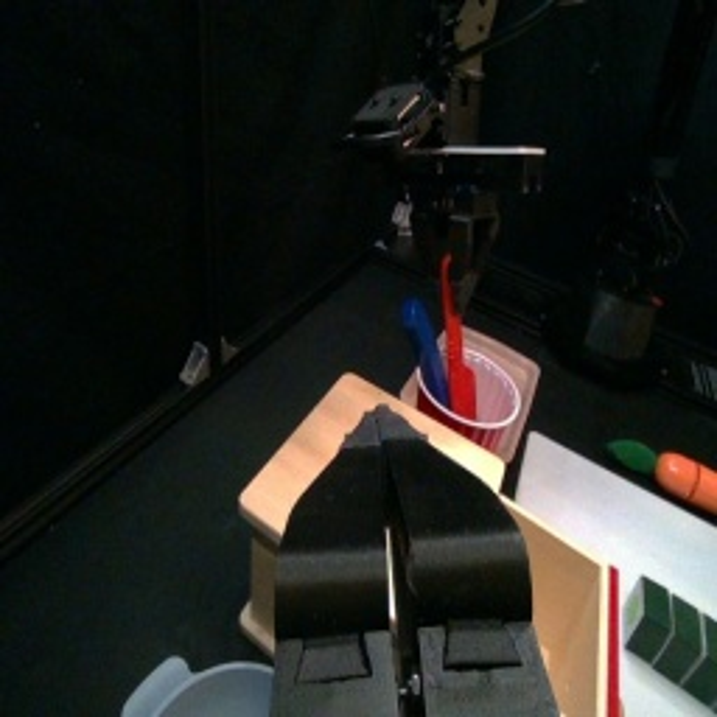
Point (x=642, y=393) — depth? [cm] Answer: 72.6 cm
